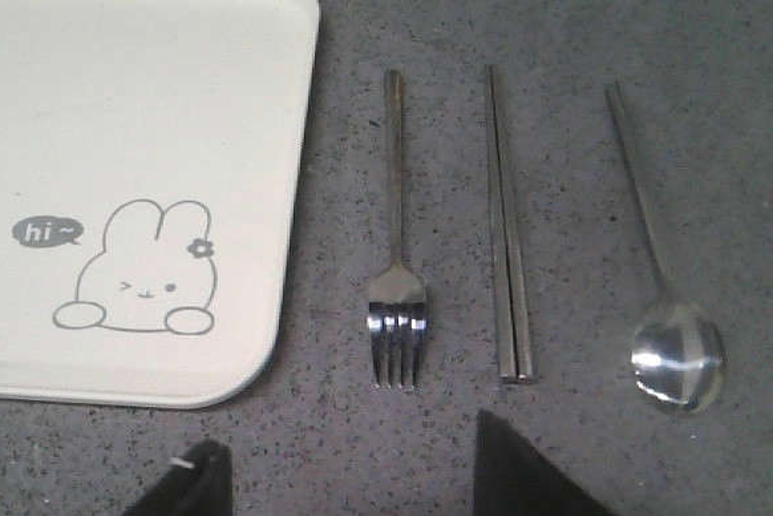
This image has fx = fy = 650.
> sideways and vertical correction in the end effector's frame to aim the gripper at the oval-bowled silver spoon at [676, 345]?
Aligning the claw with the oval-bowled silver spoon at [676, 345] in the gripper's own frame takes 13.3 cm to the right and 4.0 cm down.
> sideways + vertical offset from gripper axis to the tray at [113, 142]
Jog 12.0 cm to the left and 3.1 cm up.
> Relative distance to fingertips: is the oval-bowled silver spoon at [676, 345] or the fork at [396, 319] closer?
That's the fork.
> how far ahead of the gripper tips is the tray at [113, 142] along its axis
Estimated 23.8 cm.
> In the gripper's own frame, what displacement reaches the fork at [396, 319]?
In the end effector's own frame, reaching the fork at [396, 319] takes a move of 1.8 cm to the right, 3.1 cm down and 15.6 cm forward.
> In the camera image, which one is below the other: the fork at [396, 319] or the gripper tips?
In the camera image, the gripper tips are below the fork at [396, 319].
